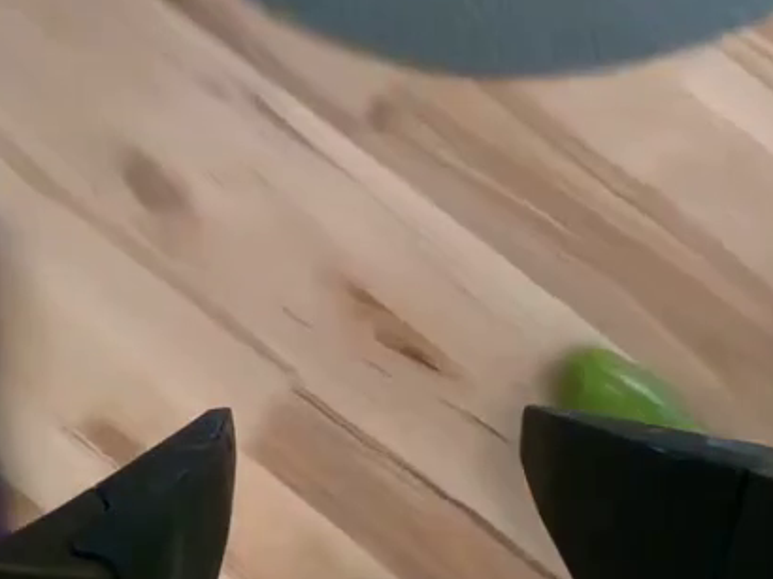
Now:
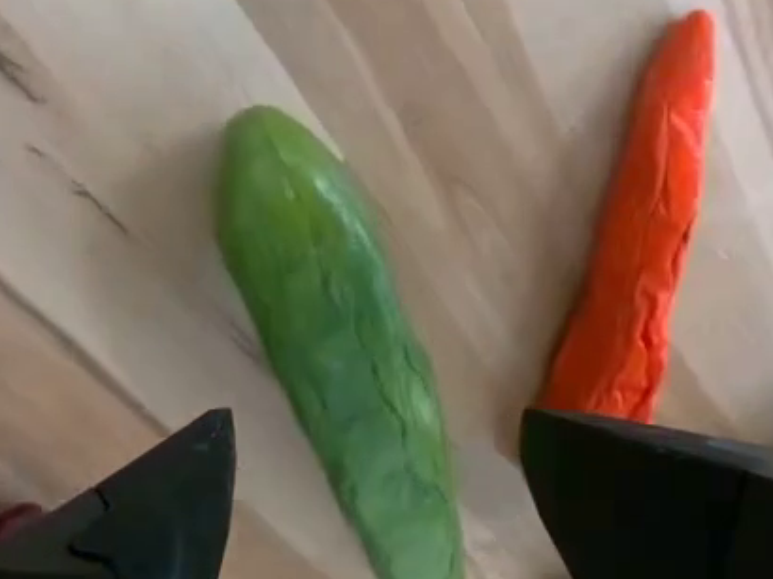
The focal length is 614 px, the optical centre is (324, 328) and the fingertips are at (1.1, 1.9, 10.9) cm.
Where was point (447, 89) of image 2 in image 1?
[695, 300]
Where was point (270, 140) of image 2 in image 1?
[589, 362]
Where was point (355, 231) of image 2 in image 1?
[660, 404]
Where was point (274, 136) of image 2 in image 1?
[591, 359]
